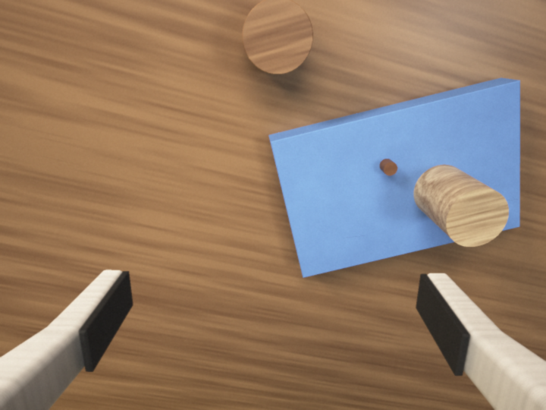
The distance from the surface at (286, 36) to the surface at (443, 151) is 12.1 centimetres.
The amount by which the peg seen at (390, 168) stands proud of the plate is 0.8 centimetres.
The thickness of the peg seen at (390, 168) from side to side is 0.9 centimetres.
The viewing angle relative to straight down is 22°.
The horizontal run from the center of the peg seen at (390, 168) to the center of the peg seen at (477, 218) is 4.1 centimetres.
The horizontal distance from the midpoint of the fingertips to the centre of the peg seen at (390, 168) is 8.0 centimetres.
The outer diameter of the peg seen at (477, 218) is 3.4 centimetres.
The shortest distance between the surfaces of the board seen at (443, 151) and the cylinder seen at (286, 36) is 3.7 centimetres.
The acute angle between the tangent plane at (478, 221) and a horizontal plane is 0°.
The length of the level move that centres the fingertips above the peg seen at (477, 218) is 12.0 centimetres.
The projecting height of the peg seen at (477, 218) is 4.5 centimetres.
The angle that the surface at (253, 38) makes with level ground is 0°.
